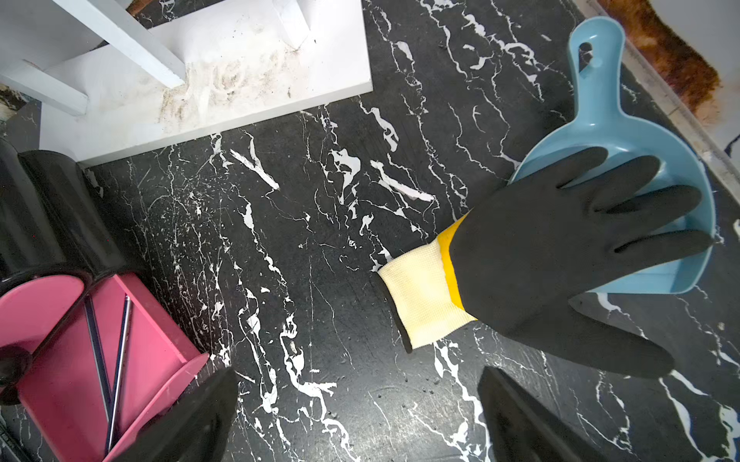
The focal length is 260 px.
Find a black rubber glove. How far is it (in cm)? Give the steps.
Location: (548, 239)
Edge pixels: (534, 347), (558, 162)
Size in pixels = √((558 - 534)² + (347 - 162)²) = 187 px
Real size ≈ 13.9 cm
Distance from the camera = focal length × real size / size in pixels = 260 × 13.9 / 187 = 19.3 cm
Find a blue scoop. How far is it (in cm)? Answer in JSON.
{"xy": [630, 137], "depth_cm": 20.6}
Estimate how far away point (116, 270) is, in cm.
26.9
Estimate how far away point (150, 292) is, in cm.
29.3
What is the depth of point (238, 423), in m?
0.272
